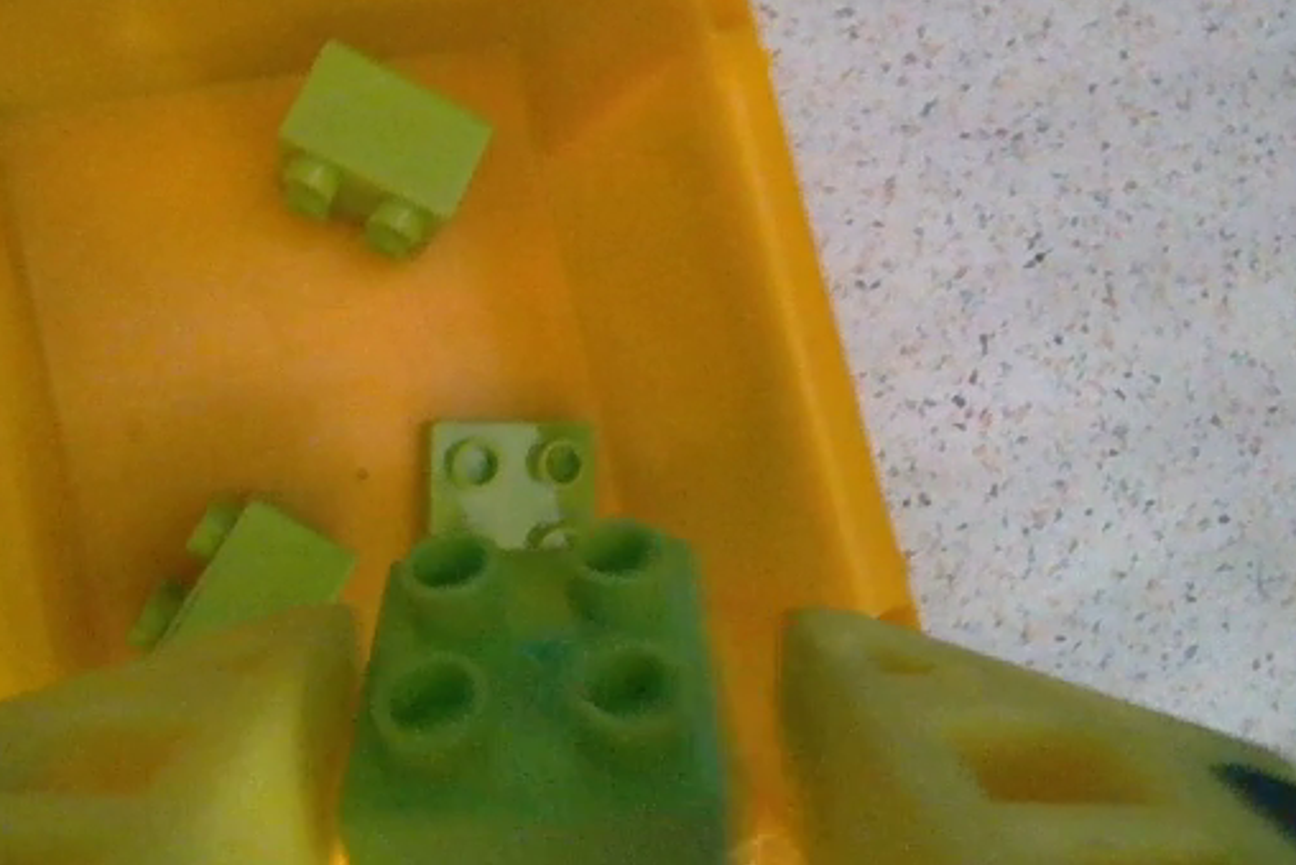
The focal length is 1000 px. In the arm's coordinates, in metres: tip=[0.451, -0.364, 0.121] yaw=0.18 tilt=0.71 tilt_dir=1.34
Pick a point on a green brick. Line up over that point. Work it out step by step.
Green brick: at (529, 690)
Where the gripper would land: (566, 656)
Gap right in the image ≈ -0.007 m
Gap up in the image ≈ 0.000 m
Image right, in the arm's axes = (cos(yaw), sin(yaw)) = (cos(0.18), sin(0.18)) = (0.984, 0.179)
Image up, in the arm's axes = (-sin(yaw), cos(yaw)) = (-0.179, 0.984)
Move = gap right * image right + gap up * image up = -0.007 * (0.984, 0.179) + 0.000 * (-0.179, 0.984) = (-0.007, -0.001) m
New position = tip + move = (0.451, -0.364) + (-0.007, -0.001) = (0.444, -0.365) m
Length of the move = sqrt((-0.007)^2 + (-0.001)^2) = 0.007 m
Lined up to begin with (within 0.02 m)? 0.007 < 0.02, so yes
